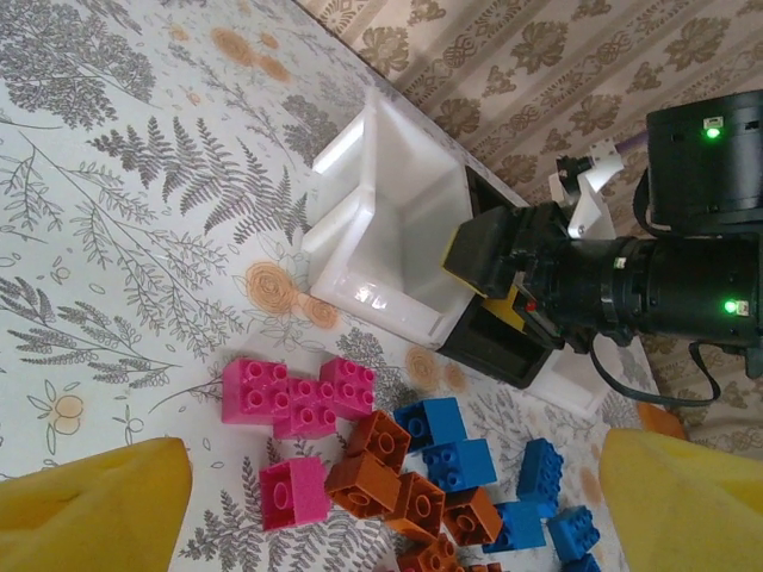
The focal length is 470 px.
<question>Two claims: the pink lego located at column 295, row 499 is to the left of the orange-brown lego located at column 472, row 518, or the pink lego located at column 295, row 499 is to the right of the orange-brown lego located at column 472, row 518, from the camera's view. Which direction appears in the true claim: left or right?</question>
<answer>left</answer>
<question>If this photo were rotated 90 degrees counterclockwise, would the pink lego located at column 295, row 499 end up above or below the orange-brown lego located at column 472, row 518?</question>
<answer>below</answer>
